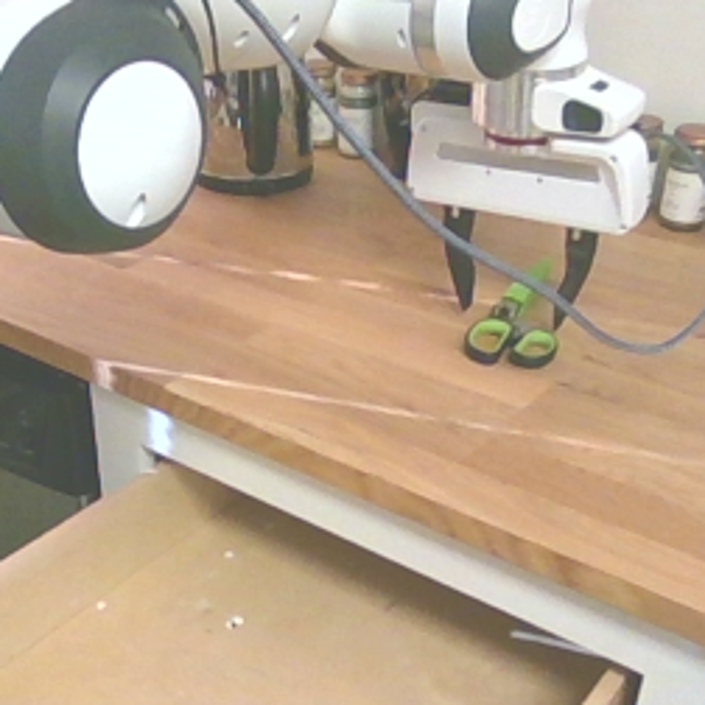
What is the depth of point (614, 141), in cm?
79.4
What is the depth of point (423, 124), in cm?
89.2
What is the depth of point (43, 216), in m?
0.44
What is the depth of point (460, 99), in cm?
87.4
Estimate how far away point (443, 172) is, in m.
0.90
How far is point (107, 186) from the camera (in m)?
0.43
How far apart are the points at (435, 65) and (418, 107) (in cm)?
16.3
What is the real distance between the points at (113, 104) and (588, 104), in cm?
48.6
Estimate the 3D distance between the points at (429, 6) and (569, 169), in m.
0.19
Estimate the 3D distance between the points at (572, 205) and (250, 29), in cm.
39.2
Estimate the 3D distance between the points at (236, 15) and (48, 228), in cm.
16.8
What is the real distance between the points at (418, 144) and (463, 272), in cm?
11.9
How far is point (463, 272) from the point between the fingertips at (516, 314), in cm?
6.0
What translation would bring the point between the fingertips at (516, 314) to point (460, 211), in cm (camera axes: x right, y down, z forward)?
-5.5, -8.5, -2.7
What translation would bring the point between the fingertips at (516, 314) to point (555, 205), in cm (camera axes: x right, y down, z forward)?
0.8, -7.6, -9.1
